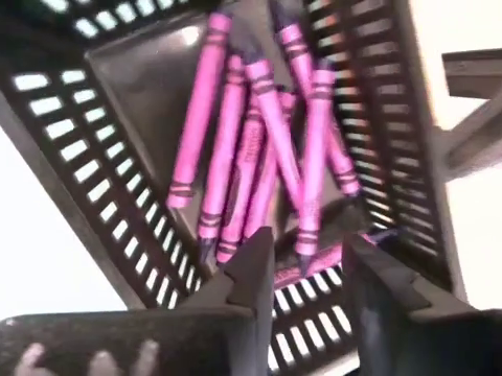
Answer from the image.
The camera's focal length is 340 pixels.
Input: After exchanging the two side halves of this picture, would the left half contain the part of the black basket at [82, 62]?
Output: no
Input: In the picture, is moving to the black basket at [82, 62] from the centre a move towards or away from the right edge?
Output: away from
